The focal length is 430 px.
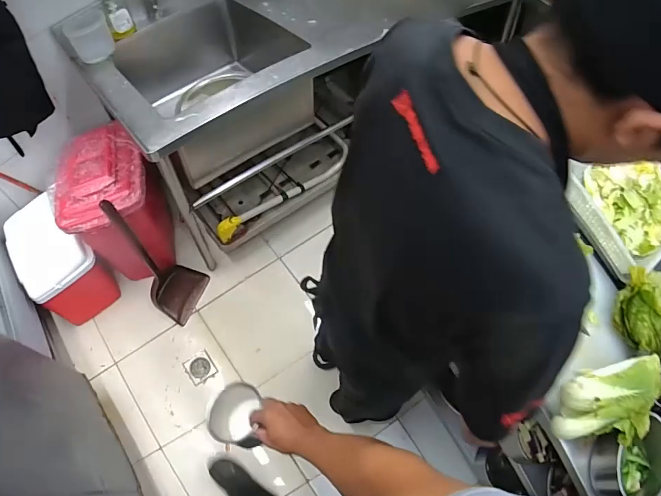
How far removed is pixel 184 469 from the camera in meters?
1.274

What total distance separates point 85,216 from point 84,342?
66.1 cm

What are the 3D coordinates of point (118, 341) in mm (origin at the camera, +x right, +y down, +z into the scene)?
(-828, 361, 1509)

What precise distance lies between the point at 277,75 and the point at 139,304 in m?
1.053

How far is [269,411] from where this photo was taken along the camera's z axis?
0.680 meters

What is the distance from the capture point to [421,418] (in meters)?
1.418

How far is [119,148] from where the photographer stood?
124.3 centimetres

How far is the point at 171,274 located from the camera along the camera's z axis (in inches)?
64.76

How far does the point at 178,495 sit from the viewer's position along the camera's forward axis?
47.33 inches

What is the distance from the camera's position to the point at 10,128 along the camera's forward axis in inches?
40.81

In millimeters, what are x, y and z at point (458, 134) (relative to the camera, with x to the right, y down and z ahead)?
(109, -94, 337)

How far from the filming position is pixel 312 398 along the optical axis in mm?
1473

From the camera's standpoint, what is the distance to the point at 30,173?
1.299m

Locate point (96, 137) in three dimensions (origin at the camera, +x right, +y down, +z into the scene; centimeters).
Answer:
(-75.5, -40.4, 126.1)

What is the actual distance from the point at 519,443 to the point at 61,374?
1307 millimetres
